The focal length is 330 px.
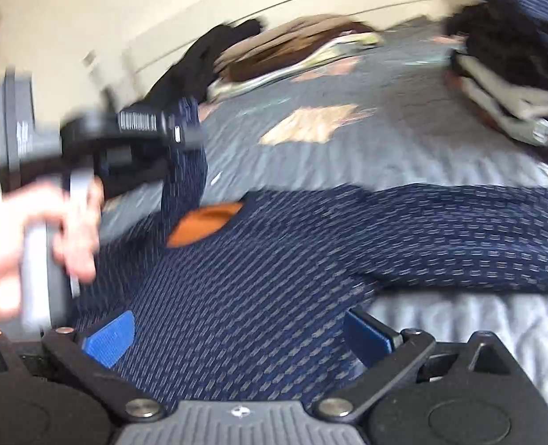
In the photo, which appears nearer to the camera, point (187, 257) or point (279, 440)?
point (279, 440)

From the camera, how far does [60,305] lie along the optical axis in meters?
0.18

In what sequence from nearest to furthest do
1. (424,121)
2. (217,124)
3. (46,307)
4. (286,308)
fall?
1. (46,307)
2. (286,308)
3. (424,121)
4. (217,124)

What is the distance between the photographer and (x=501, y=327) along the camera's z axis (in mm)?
200

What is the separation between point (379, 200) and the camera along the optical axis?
346mm

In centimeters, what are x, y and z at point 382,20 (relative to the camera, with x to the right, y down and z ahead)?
(55.7, -98.1, 133.2)

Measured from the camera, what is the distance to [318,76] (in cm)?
100.2

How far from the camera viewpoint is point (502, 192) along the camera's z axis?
0.28m

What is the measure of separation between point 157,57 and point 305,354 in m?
1.84

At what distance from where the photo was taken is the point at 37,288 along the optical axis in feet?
0.55

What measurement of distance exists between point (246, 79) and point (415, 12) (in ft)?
3.09

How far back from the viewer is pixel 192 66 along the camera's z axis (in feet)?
4.04

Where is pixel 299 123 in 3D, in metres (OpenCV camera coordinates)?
(0.058, -0.217, 0.706)

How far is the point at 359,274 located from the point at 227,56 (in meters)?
1.19

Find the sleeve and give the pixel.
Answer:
(185, 183)

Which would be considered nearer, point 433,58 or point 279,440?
point 279,440

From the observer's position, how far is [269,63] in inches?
46.82

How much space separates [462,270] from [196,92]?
127.0cm

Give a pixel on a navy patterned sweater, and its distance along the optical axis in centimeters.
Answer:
(265, 272), 33.9 centimeters
